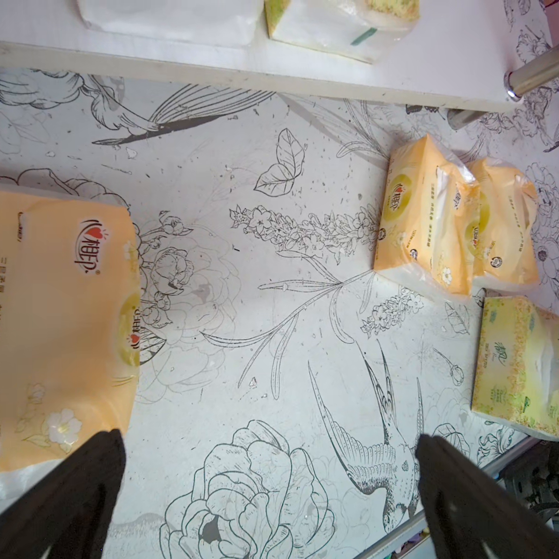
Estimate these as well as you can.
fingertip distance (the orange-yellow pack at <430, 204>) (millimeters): 277
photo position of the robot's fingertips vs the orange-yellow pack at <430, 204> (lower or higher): lower
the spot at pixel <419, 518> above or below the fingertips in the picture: below
